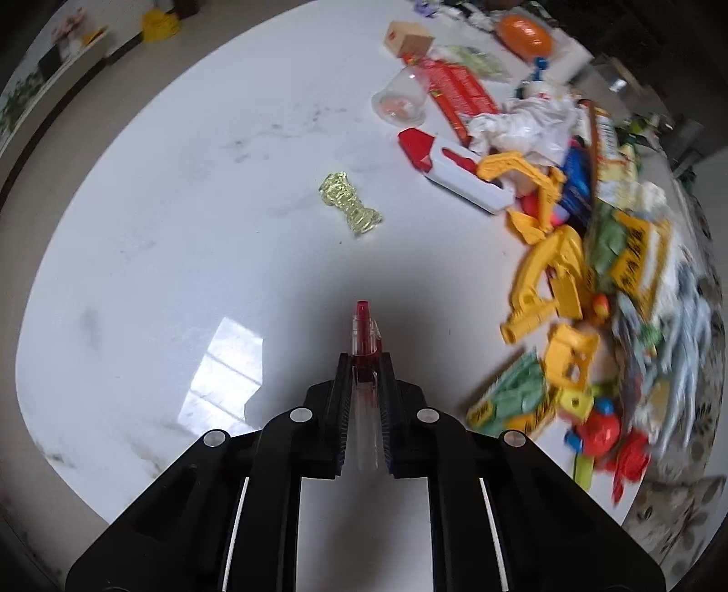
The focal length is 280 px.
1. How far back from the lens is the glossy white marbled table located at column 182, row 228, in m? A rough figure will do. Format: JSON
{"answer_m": 0.12}
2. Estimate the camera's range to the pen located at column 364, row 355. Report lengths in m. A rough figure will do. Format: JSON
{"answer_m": 0.12}
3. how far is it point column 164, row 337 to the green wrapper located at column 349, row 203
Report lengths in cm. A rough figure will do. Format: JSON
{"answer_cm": 12}
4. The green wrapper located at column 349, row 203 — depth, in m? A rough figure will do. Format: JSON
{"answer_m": 0.15}
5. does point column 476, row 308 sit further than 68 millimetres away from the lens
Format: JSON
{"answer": true}
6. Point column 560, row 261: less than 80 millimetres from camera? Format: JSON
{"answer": false}
